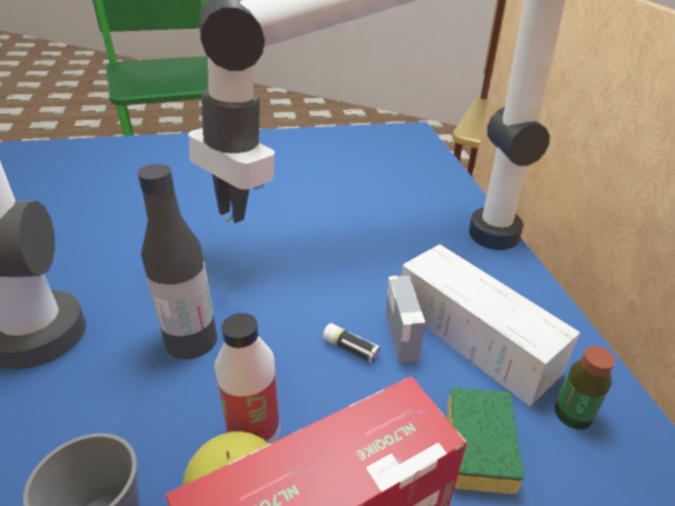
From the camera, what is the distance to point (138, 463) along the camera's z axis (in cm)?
52.4

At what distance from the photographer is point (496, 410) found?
0.532 metres

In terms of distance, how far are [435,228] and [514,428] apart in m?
0.404

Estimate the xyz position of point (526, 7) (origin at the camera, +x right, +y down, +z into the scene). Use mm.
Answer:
(233, -302, 621)

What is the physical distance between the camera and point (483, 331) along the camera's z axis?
0.586m

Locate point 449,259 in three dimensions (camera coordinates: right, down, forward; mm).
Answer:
(147, 9, 667)

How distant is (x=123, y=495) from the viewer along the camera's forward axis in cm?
42.1

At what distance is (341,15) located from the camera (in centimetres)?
56.6

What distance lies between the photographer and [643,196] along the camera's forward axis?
2.491ft

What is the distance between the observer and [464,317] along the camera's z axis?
1.979 ft

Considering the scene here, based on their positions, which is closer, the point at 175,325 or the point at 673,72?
the point at 175,325

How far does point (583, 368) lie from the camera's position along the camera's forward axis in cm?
51.4

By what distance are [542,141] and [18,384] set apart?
27.73 inches

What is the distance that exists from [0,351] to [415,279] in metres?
0.467

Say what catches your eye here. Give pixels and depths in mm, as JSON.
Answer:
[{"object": "box", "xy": [490, 324], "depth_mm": 573}, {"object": "sponge", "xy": [486, 440], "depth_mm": 504}, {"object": "bottle", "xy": [247, 379], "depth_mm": 464}]

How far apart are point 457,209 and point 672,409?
1.500 ft
